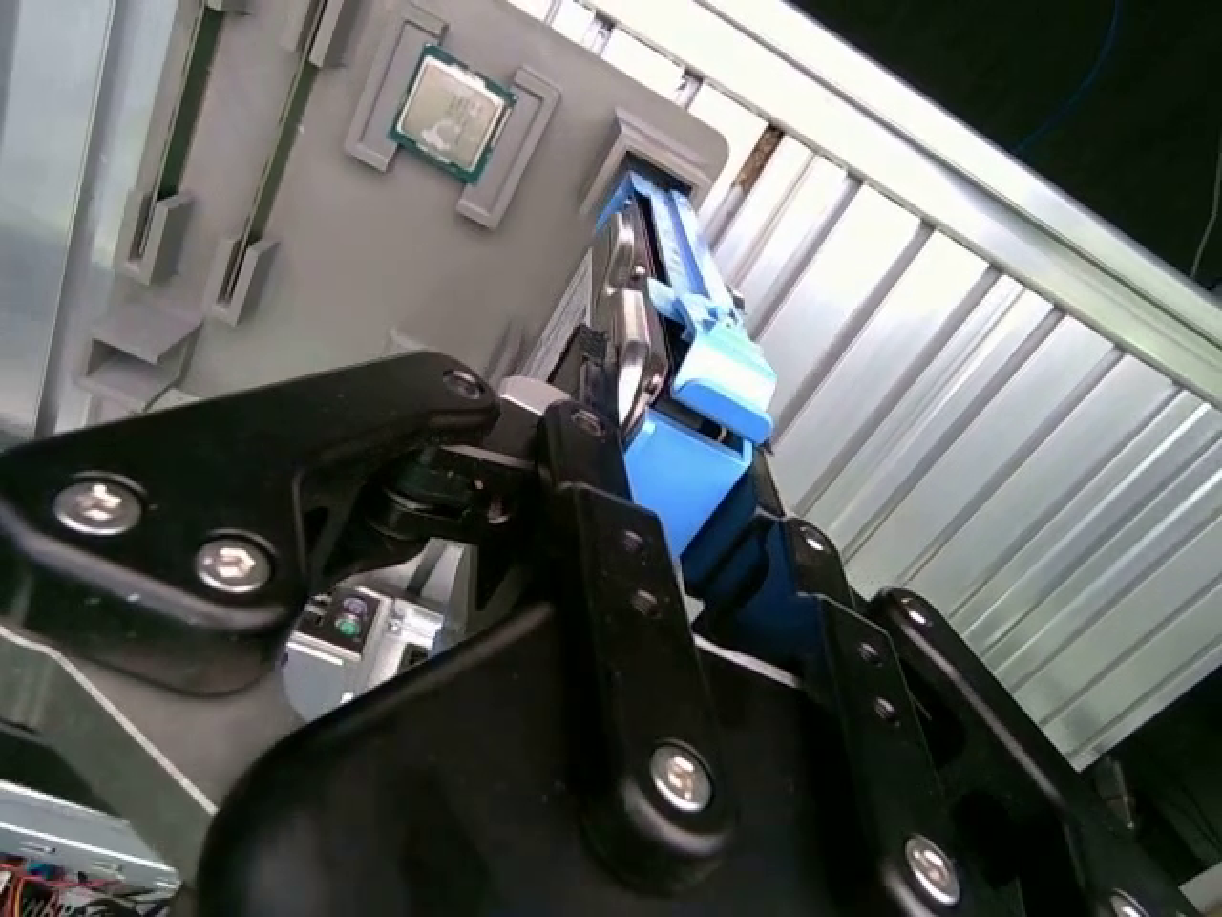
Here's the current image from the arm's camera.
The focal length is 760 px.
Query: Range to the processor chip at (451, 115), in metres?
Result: 0.283 metres.
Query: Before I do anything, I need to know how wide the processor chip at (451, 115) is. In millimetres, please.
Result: I'd say 36 millimetres.
